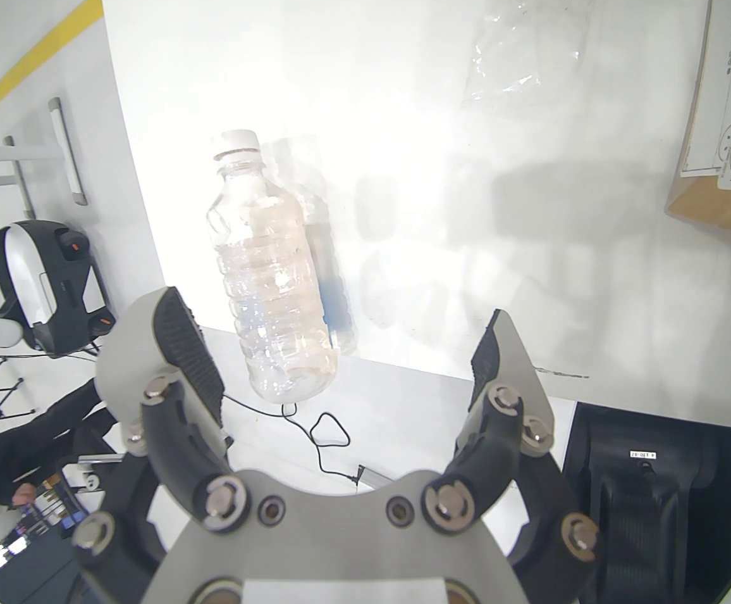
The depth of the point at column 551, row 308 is 18.1 cm.
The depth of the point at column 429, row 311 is 21.0 cm.
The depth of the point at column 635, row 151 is 14.3 cm.
